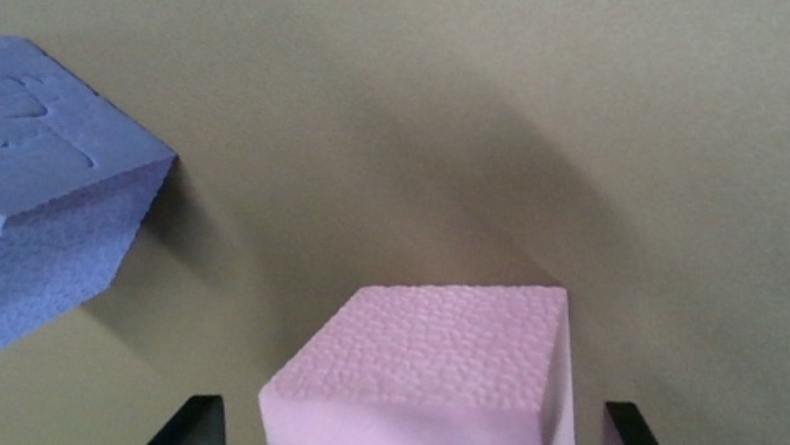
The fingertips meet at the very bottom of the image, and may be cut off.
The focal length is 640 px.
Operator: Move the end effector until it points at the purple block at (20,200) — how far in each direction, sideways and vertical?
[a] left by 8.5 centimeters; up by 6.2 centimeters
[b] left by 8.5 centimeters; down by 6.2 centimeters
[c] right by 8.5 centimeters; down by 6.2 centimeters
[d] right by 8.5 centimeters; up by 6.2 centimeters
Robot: [a]
